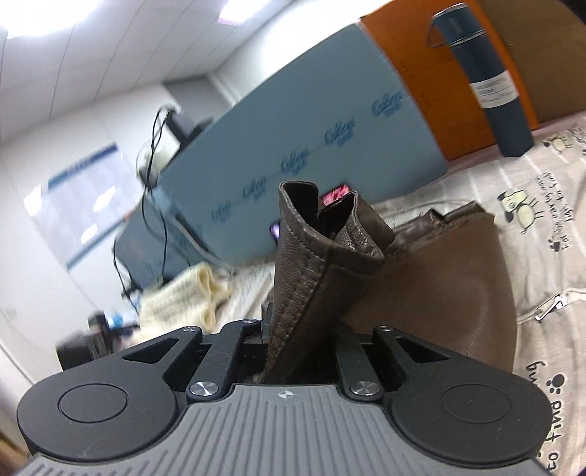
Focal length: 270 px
[INFO] distance camera to the point at x=108, y=185: 229 cm.
[INFO] farther from viewpoint the point at x=147, y=69 vs the point at x=92, y=238: The point at x=147, y=69.
[INFO] farther-by the point at x=152, y=97 vs the point at x=97, y=268: 92 cm.
[INFO] straight-line distance the point at x=108, y=185 to the point at x=147, y=69: 154 cm.
[INFO] the point at x=113, y=61 depth estimate: 185 cm.
[INFO] the point at x=79, y=108 depth value: 209 cm.
[INFO] estimated 3D distance, the point at x=97, y=268 to the point at x=113, y=61: 206 cm.
